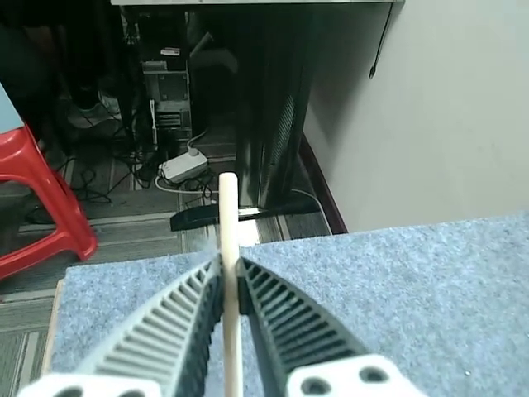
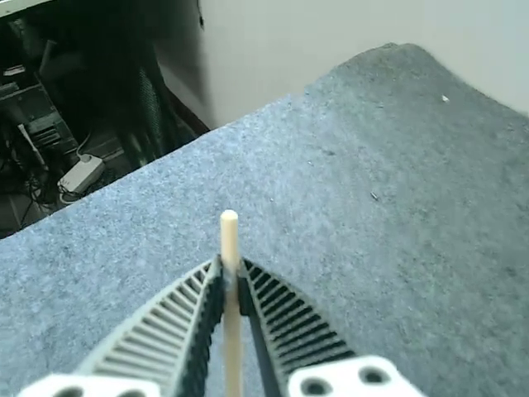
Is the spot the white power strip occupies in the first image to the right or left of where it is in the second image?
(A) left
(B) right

B

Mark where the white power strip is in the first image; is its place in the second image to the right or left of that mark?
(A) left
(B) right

A

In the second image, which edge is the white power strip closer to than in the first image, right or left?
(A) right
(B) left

B

